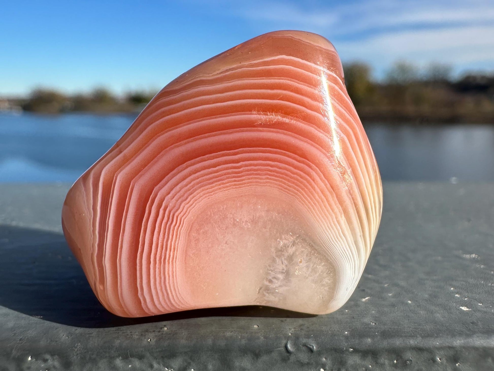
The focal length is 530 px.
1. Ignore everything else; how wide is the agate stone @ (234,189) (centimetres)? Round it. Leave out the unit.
5
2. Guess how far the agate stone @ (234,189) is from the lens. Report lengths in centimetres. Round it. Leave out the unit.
8
